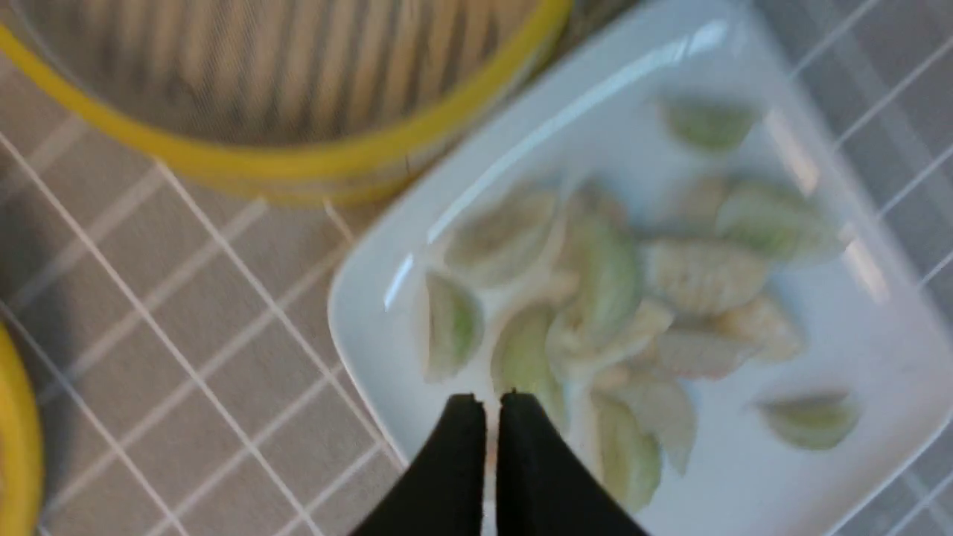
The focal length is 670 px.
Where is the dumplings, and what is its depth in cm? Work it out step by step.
Position in the image: (700, 275)
Edge pixels: (644, 276), (767, 278)
Span in the image = √((767 − 644)² + (278 − 276)²) = 123 px
Physical span ≈ 5.2 cm
Distance from the camera = focal length × physical span / span in the image = 670 × 5.2 / 123 = 28.3 cm
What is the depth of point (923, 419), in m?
0.32
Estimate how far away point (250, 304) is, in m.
0.31
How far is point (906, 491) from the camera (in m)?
0.33
